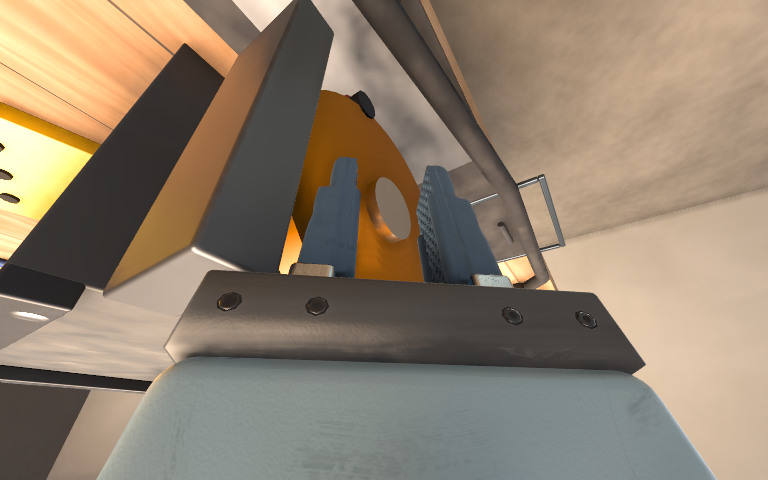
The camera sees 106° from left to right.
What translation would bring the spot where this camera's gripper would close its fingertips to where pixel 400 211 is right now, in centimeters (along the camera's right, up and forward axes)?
(0.9, -0.8, 5.2)

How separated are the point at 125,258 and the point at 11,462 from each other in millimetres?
1846

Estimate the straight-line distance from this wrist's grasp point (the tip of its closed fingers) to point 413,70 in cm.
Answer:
15.0

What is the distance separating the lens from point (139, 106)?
203 mm

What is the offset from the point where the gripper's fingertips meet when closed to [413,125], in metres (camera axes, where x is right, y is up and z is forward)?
(0.029, 0.094, 0.159)

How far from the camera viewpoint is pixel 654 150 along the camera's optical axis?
1297mm

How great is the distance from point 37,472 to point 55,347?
157.2cm

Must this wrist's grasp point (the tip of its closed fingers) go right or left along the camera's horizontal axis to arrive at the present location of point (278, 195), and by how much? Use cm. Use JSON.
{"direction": "left", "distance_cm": 3.7}

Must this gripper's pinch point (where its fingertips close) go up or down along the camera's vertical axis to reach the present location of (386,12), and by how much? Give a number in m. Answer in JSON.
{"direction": "up", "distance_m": 0.136}

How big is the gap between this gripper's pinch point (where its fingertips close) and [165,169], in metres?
0.166

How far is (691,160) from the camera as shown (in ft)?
4.399

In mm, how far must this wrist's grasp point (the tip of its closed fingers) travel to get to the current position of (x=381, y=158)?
80

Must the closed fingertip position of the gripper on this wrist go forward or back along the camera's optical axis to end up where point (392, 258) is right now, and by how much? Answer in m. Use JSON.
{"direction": "forward", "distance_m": 0.039}

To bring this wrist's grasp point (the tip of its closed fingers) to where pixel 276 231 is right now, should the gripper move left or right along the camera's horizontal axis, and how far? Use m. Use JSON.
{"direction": "left", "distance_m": 0.036}

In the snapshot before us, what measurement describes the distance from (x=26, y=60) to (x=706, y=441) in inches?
85.34

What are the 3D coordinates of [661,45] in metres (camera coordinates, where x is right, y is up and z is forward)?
(0.897, 0.629, 0.945)

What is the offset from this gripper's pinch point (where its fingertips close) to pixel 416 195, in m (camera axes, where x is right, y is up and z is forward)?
(0.027, 0.012, 0.112)

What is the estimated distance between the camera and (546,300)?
7.0cm

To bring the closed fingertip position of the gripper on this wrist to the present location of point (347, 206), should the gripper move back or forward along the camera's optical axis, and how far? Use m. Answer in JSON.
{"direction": "back", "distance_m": 0.043}

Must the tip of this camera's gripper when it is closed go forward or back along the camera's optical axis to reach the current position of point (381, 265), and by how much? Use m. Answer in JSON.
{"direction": "forward", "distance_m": 0.025}
